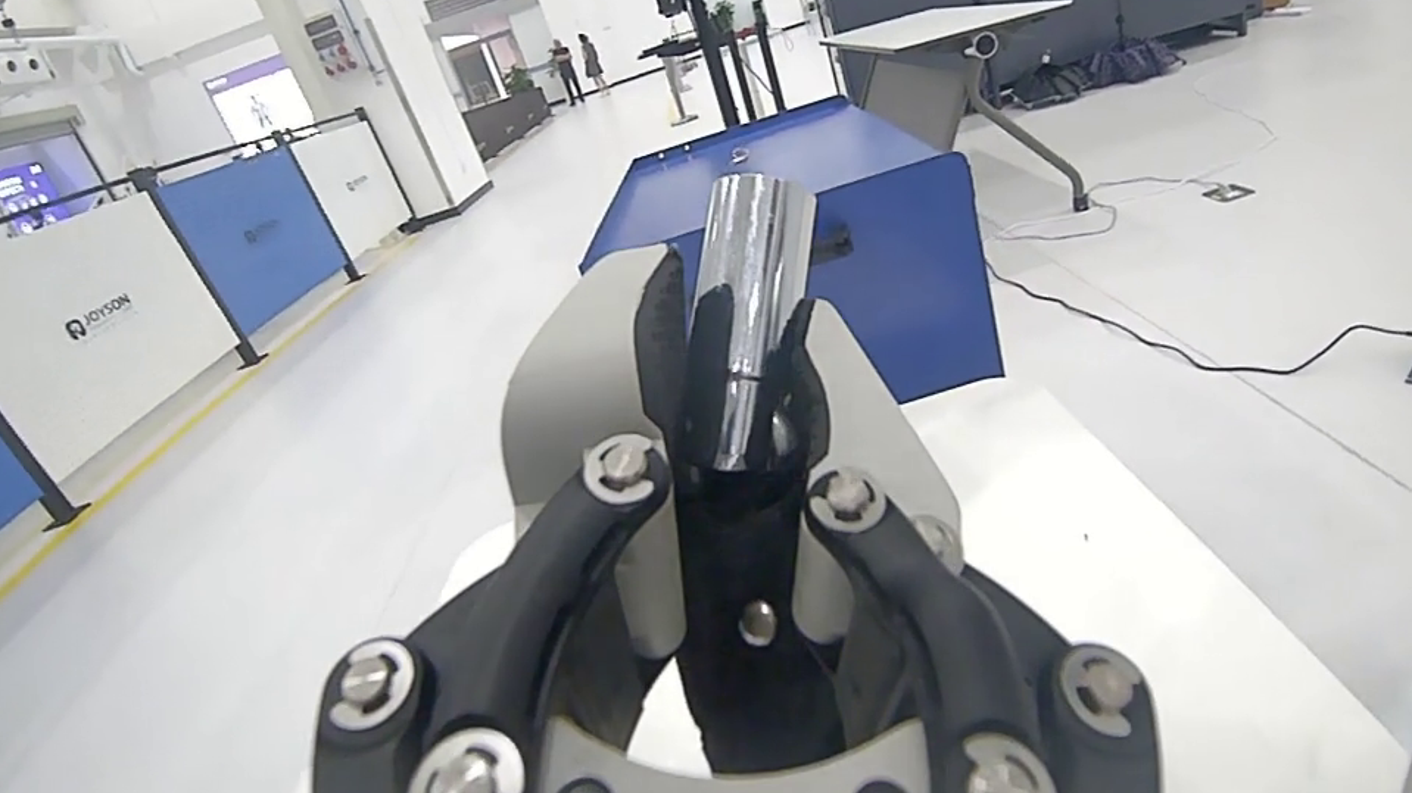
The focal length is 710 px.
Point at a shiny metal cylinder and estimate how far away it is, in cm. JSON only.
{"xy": [760, 224], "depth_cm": 11.9}
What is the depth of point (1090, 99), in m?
3.93
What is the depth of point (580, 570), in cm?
7.5
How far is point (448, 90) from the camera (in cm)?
634.1
